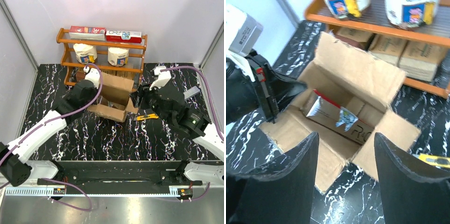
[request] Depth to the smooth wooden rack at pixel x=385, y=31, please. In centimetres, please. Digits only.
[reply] 46.1
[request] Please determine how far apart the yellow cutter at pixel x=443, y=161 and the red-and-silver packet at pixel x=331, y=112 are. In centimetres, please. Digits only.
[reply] 29.6
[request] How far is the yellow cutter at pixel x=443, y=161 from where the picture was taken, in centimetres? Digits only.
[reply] 42.0
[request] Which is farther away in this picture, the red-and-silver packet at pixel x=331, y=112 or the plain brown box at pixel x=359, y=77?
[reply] red-and-silver packet
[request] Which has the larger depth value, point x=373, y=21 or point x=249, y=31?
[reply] point x=373, y=21
